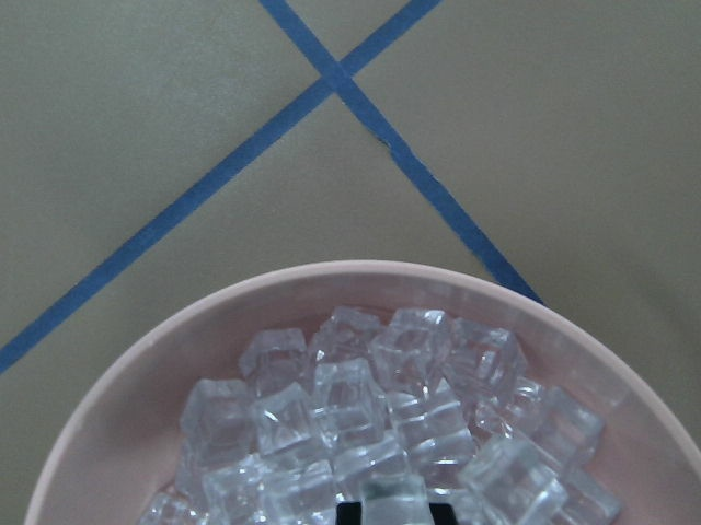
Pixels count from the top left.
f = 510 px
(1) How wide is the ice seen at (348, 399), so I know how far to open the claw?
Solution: My estimate is 2.5 cm.
